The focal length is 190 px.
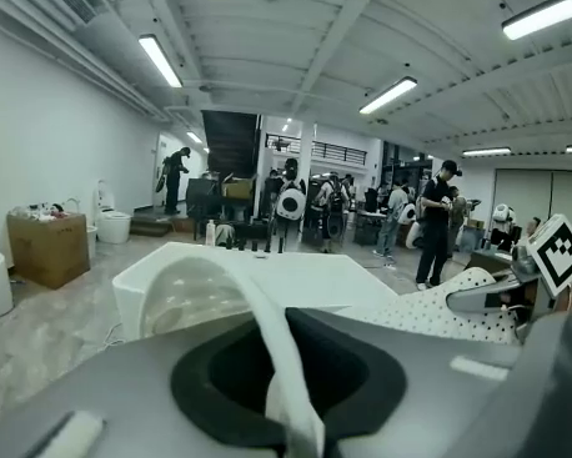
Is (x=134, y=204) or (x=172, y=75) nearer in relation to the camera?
(x=172, y=75)

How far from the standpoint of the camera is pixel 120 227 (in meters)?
2.55

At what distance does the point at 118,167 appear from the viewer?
2861 mm

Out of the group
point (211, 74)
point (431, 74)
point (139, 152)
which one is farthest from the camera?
point (139, 152)

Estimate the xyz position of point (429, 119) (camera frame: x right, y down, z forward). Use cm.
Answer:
(302.5, -226.7, 304.1)

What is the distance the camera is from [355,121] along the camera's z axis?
3911 millimetres

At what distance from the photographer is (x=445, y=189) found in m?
2.12

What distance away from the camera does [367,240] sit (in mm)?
4502

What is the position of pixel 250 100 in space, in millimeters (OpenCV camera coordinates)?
(-751, -2721, 3451)

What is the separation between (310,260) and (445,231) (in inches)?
82.22

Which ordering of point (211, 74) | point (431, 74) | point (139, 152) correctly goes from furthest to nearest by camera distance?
point (139, 152)
point (211, 74)
point (431, 74)

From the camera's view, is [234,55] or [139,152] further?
[139,152]

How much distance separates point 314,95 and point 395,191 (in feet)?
7.83

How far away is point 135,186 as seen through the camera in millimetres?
3583

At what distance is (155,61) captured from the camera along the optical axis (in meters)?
1.55

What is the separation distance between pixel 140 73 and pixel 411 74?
14.085ft

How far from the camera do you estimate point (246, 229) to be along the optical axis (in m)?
3.79

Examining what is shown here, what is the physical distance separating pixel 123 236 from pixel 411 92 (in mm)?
5452

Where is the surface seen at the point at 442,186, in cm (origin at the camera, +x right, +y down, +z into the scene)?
(215.6, -55.6, 212.4)

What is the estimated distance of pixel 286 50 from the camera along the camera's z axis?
6.257ft

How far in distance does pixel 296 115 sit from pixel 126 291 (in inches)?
164.61

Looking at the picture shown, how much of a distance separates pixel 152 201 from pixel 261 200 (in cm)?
308.7
